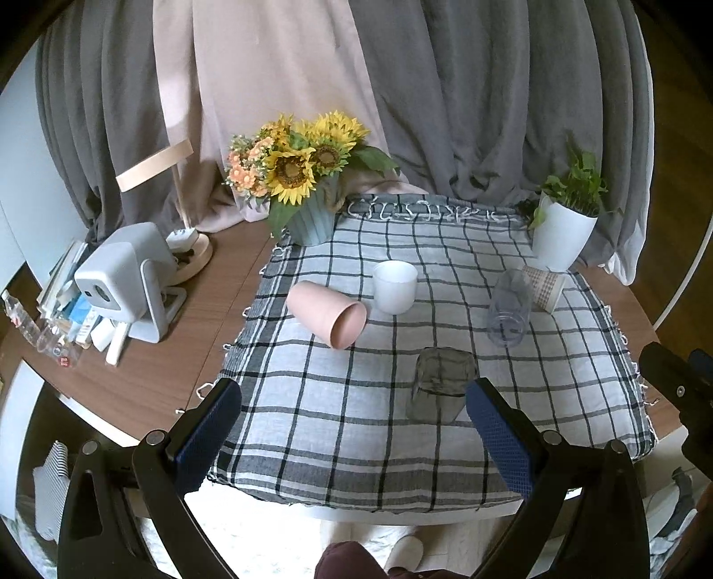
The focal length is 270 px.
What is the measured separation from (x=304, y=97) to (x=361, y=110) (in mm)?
127

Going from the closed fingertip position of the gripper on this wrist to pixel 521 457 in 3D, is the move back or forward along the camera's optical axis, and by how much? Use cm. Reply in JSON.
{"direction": "back", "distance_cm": 7.1}

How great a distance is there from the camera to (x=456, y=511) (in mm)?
232

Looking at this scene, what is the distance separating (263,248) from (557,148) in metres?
0.729

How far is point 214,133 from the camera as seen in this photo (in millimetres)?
481

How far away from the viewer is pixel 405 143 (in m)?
0.568

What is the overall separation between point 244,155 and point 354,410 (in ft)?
1.369

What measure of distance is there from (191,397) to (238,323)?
5.91 inches

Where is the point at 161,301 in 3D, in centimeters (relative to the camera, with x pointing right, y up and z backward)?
(-33.2, 0.1, -38.9)

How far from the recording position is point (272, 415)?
0.317 metres

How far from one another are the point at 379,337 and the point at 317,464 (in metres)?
0.199

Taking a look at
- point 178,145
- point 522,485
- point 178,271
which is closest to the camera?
point 522,485

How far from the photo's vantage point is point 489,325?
0.355 m

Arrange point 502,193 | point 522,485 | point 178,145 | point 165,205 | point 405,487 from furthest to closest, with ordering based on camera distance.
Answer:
point 165,205 > point 502,193 > point 178,145 > point 405,487 > point 522,485

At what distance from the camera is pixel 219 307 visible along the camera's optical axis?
463mm

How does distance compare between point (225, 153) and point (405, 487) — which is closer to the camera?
point (405, 487)

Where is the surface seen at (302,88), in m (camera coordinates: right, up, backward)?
(-0.107, 0.450, -0.441)

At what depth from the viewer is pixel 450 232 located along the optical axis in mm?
582

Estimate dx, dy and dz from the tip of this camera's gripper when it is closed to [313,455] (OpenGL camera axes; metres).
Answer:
(-0.046, -0.142, -0.149)

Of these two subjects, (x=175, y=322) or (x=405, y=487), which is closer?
(x=405, y=487)

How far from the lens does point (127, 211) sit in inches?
22.35

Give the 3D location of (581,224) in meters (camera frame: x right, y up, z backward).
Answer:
(0.440, 0.150, -0.375)

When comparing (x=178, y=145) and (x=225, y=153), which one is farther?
(x=225, y=153)

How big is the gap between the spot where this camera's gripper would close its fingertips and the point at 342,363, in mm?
243

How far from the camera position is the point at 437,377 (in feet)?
0.828

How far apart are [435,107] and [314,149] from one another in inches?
11.32

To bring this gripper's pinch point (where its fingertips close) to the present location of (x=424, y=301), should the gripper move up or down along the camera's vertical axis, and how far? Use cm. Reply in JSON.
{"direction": "up", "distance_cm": 3.5}
